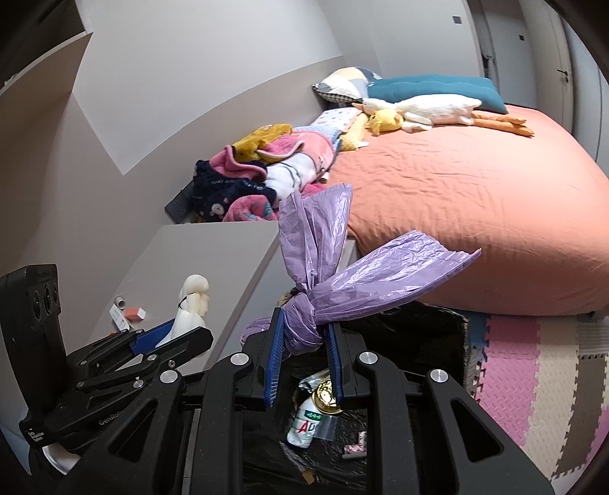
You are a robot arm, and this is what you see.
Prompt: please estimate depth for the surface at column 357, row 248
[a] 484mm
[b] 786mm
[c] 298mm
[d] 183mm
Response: b

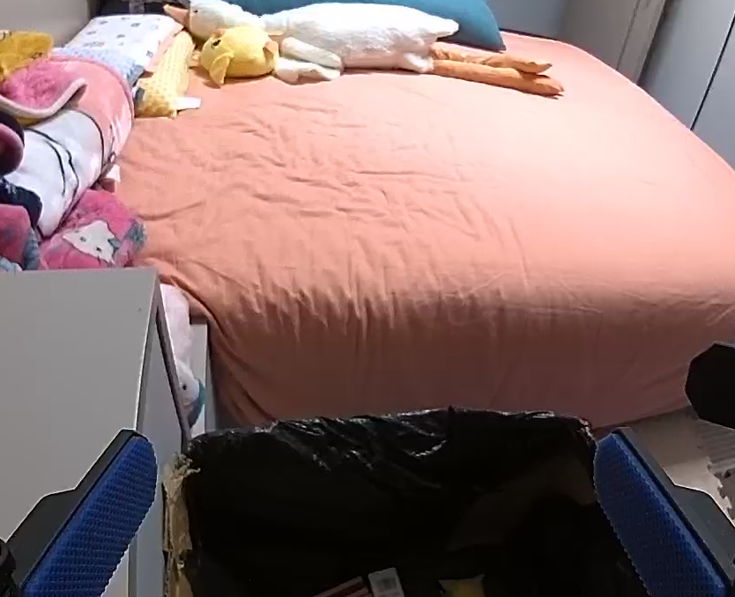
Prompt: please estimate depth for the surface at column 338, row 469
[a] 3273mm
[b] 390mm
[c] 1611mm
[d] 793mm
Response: b

